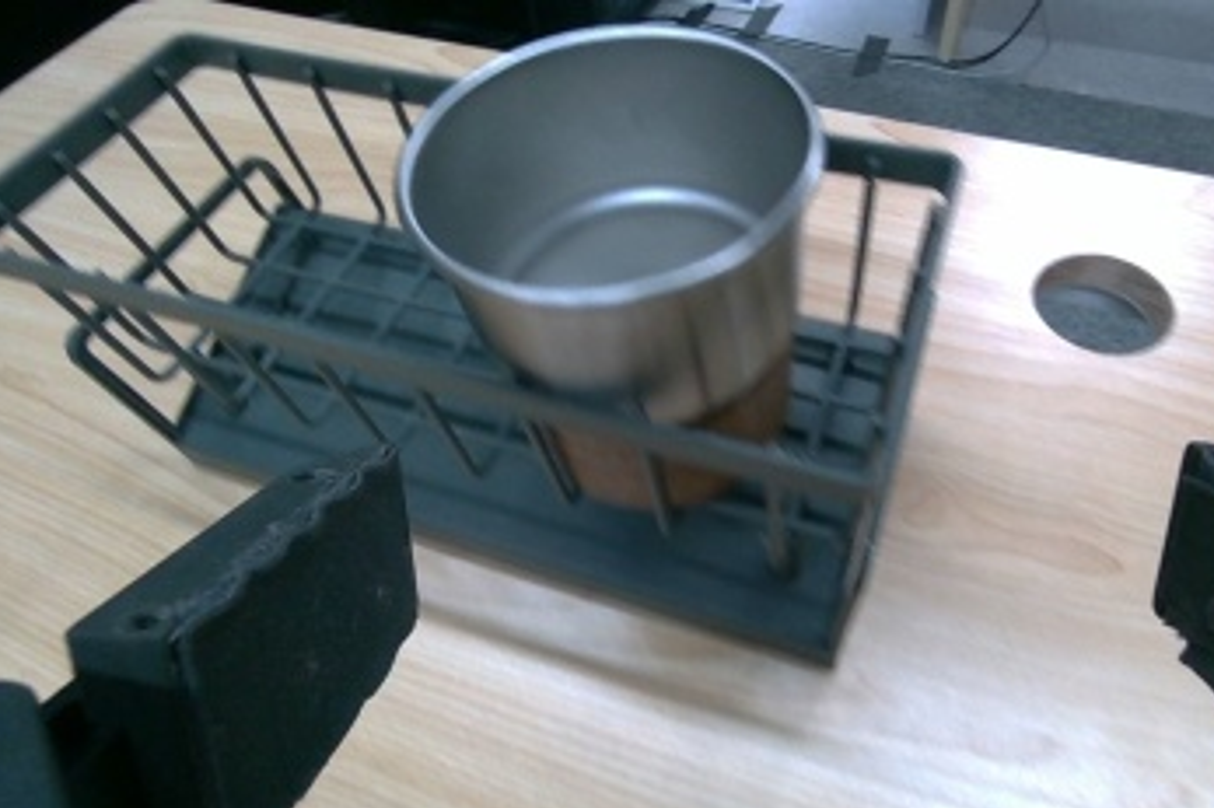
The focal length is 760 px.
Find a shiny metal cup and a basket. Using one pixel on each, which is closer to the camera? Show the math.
Shiny metal cup: at (613, 159), depth ~ 17.9 cm
Basket: at (187, 218), depth ~ 24.0 cm
Compare the depths: 17.9 < 24.0
Closer to the camera: shiny metal cup
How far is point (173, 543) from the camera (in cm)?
24.7
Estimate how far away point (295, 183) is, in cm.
35.1
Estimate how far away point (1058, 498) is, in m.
0.24
